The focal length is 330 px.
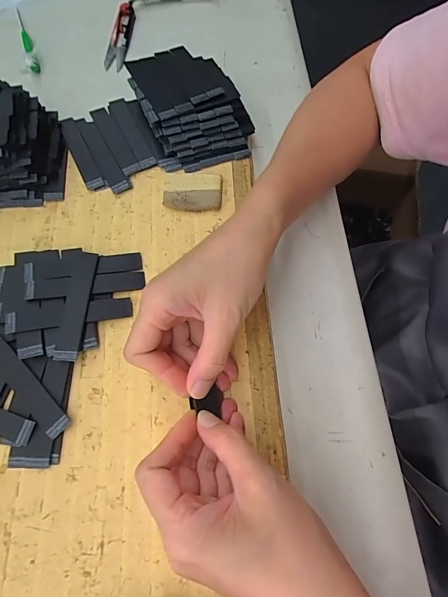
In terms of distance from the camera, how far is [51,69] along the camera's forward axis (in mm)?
420

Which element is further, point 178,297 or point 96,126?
point 96,126

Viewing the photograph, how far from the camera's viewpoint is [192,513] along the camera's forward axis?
17.1 cm

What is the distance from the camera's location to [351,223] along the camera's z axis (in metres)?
1.14

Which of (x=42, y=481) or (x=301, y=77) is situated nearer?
(x=42, y=481)

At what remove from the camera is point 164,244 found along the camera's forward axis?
30.7 centimetres

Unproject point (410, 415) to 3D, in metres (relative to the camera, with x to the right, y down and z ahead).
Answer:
(0.176, 0.111, 0.303)

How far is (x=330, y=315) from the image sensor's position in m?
0.29

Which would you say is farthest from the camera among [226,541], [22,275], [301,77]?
[301,77]

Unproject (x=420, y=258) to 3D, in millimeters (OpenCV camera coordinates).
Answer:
(225, -45, 371)

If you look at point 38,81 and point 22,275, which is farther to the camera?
point 38,81

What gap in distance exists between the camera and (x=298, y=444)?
254 mm

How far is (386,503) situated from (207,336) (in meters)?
0.18

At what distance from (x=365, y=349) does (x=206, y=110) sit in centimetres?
26.6

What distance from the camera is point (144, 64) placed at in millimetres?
356

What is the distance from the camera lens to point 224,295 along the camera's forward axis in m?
0.21

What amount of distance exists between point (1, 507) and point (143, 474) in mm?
123

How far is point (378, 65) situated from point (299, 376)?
0.27m

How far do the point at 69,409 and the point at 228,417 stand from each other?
0.12 meters

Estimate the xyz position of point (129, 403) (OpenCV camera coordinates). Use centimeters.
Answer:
(-7.2, 8.0, 25.9)

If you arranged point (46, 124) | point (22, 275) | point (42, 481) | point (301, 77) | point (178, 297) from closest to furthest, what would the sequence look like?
point (178, 297) < point (42, 481) < point (22, 275) < point (46, 124) < point (301, 77)

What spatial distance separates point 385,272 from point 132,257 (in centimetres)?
29.2

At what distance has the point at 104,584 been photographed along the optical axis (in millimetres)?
218
